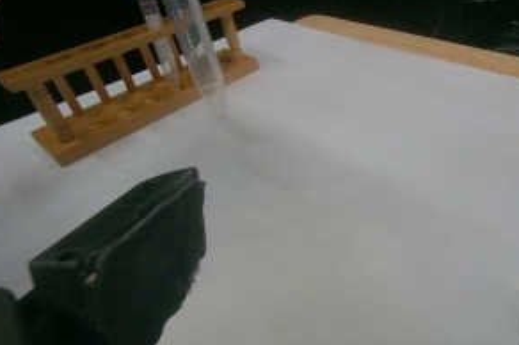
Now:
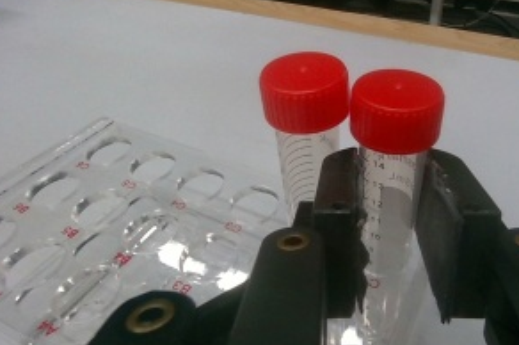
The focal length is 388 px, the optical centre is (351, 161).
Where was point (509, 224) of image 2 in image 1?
out of view
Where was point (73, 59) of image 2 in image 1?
[350, 115]
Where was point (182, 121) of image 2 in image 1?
[494, 208]
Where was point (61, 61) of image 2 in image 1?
[339, 115]
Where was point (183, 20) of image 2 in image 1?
[440, 77]
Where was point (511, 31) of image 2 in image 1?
out of view
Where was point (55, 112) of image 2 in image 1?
[358, 177]
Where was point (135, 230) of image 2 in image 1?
out of view
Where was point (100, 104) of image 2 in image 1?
[397, 172]
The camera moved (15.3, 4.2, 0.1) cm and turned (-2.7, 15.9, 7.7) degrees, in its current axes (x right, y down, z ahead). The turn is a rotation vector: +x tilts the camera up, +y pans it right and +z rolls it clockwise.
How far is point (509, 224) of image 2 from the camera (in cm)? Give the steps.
In image 1: out of view, so can't triangulate
Depth ~ 21.5 cm
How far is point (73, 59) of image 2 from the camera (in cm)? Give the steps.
In image 1: (350, 115)
Lens distortion: small
With the camera's turn undone = (350, 115) rotated by (2.7, -15.9, -7.7) degrees = (231, 102)
Shift in x = 231 - 73 = 158 px
Pixels from centre = 231 - 351 = -120 px
Depth = (focal length * move right - pixels from centre * move ahead) / shift = (388 * 15.3 - (-120) * 0.1) / 158 = (5936.4 - (-12)) / 158 = 5948.4 / 158 = 37.6 cm
